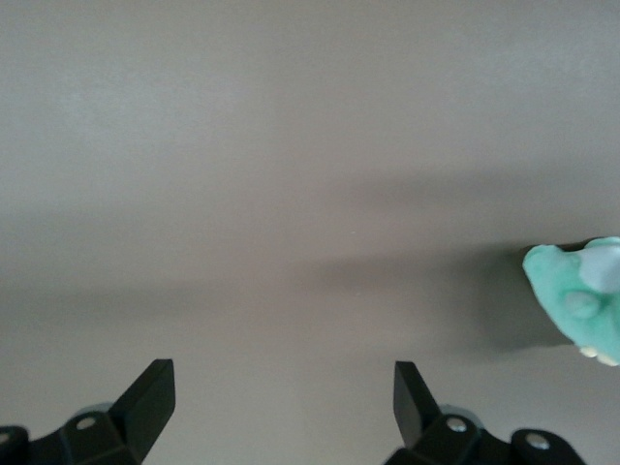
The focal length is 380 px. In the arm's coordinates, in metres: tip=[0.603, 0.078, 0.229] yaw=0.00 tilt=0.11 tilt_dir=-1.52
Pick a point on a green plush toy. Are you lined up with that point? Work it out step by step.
Green plush toy: at (575, 283)
Spot straight below the gripper: (298, 240)
Error right in the picture: about 0.248 m
Error up in the picture: about -0.024 m
Picture right, in the arm's axes = (cos(yaw), sin(yaw)) = (cos(0.00), sin(0.00)) = (1.000, 0.000)
Picture up, in the arm's axes = (-sin(yaw), cos(yaw)) = (0.000, 1.000)
Move = error right * picture right + error up * picture up = 0.248 * (1.000, 0.000) + (-0.024) * (0.000, 1.000) = (0.248, -0.024) m
Target = tip + move = (0.603, 0.078) + (0.248, -0.024) = (0.851, 0.054) m
Length of the move = sqrt(0.248^2 + (-0.024)^2) = 0.249 m
Lined up (within 0.02 m)? 0.249 >= 0.02, so no
